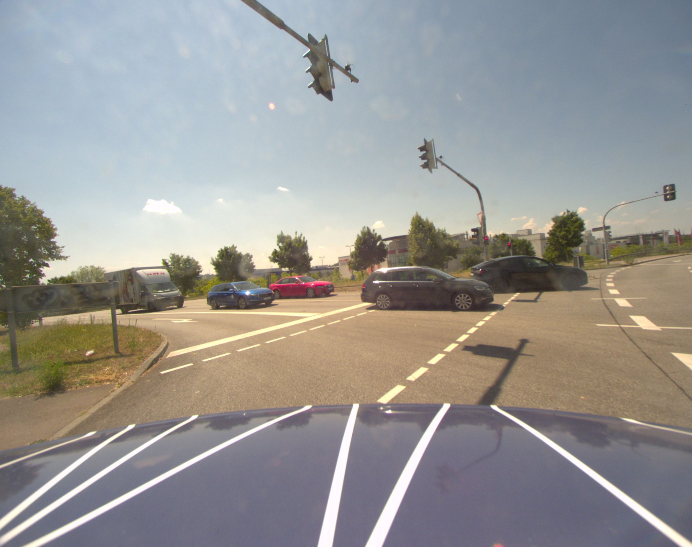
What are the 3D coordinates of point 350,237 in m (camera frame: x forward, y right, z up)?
(41.44, 0.69, 5.52)

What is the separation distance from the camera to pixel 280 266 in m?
40.5

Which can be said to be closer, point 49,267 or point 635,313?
point 635,313

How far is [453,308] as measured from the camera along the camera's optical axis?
8212mm

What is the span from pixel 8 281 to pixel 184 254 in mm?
38093

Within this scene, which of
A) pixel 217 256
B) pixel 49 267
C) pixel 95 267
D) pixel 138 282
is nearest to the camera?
pixel 49 267

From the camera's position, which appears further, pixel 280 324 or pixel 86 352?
pixel 280 324

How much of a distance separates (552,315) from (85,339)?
13.8 m

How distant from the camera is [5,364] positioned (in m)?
5.99

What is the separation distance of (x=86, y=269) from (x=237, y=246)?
1454 inches

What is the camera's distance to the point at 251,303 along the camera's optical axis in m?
13.8

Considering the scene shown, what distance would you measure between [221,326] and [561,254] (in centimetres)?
5596

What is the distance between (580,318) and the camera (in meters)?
7.09

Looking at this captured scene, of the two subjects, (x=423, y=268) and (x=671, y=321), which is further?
(x=423, y=268)

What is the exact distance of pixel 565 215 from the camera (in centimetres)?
3800

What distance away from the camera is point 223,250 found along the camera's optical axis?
47504mm

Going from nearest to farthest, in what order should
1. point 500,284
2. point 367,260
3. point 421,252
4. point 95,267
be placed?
point 500,284 → point 421,252 → point 367,260 → point 95,267

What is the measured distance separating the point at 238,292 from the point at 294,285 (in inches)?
139

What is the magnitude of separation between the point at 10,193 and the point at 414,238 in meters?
34.0

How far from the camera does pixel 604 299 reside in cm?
961

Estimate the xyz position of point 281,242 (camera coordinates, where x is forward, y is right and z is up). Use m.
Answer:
(40.09, -9.46, 4.61)

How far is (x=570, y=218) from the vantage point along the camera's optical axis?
37816mm

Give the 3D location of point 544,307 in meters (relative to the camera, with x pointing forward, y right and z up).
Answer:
(8.88, 6.77, -1.14)
